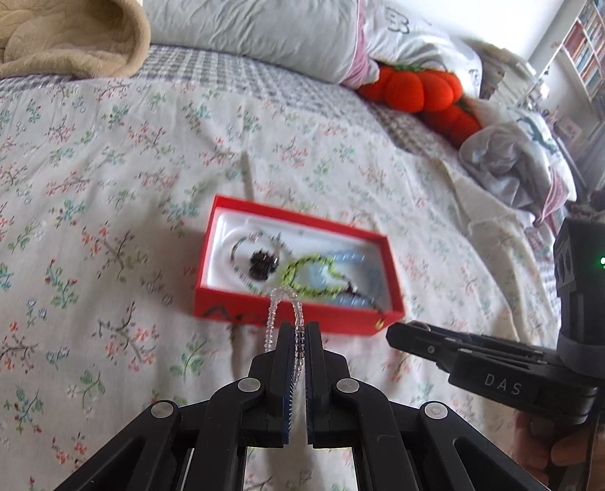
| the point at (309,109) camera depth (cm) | 46.3 |
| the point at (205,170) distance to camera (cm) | 34.6 |
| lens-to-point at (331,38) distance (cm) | 52.6 |
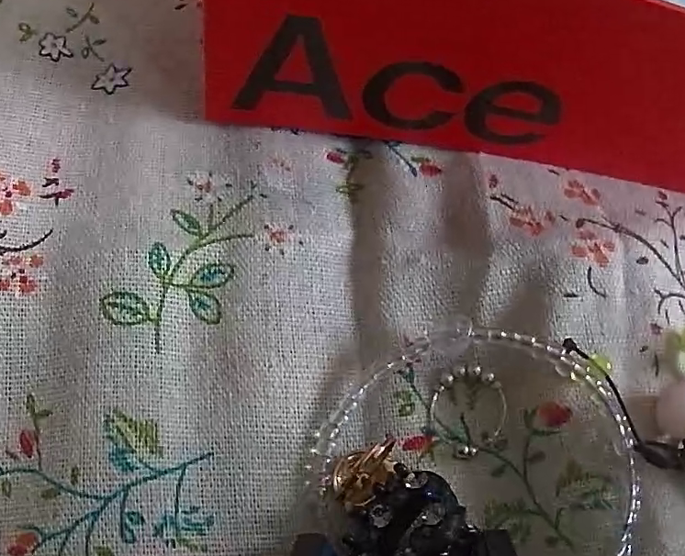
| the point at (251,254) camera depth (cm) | 14.1 |
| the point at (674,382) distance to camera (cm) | 13.2 |
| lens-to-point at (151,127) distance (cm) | 15.2 |
